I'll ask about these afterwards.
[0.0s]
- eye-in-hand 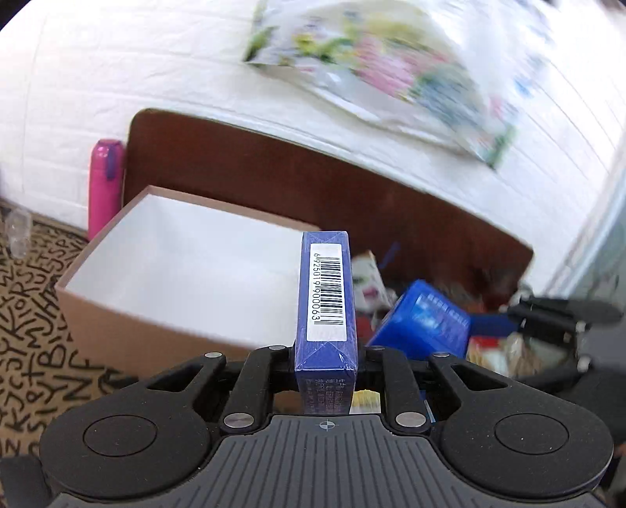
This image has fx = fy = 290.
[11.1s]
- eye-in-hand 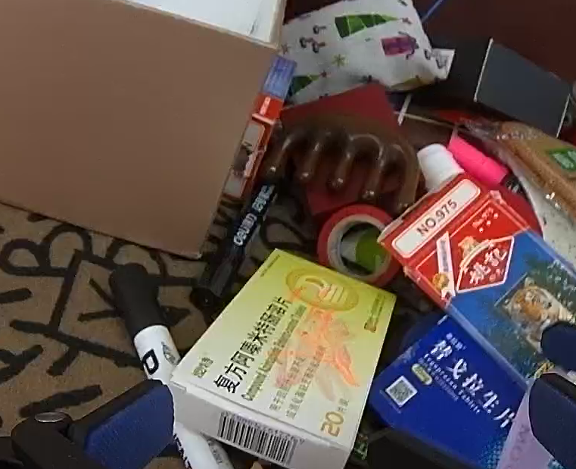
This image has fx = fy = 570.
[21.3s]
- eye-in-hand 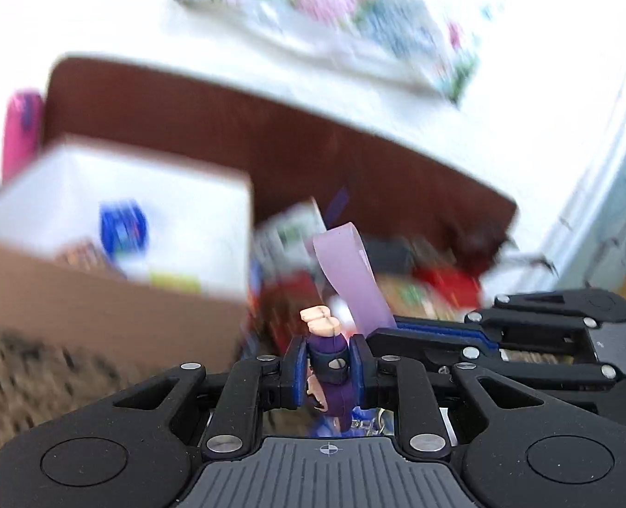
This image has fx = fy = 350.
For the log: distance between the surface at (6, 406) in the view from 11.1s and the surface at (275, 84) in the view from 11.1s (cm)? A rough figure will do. 23 centimeters.
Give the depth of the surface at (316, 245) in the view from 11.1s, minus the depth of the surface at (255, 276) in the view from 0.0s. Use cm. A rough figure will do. -17 centimeters.
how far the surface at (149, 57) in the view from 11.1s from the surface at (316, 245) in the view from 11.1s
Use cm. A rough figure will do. 16 centimeters.
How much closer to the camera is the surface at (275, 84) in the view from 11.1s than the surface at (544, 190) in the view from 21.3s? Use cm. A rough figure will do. 32 centimeters.
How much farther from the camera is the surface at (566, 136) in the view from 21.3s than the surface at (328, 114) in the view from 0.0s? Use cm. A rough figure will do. 17 centimeters.
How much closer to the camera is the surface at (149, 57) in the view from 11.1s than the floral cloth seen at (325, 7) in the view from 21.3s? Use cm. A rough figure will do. 16 centimeters.
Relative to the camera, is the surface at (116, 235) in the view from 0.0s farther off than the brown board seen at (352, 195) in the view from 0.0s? No.
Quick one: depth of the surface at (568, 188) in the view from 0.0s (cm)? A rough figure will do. 51 centimeters.
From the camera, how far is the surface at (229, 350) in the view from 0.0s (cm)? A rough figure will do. 24 centimeters.
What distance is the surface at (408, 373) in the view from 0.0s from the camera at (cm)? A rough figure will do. 8 centimeters.
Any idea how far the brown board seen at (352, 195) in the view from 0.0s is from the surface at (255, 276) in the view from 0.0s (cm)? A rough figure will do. 21 centimeters.
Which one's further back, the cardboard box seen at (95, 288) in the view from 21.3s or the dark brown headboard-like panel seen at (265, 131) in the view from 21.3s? The dark brown headboard-like panel.
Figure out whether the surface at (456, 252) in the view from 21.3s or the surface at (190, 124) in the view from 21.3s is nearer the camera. The surface at (190, 124) in the view from 21.3s.
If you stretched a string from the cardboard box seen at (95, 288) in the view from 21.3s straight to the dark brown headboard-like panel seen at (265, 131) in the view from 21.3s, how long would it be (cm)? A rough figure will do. 32 centimeters.
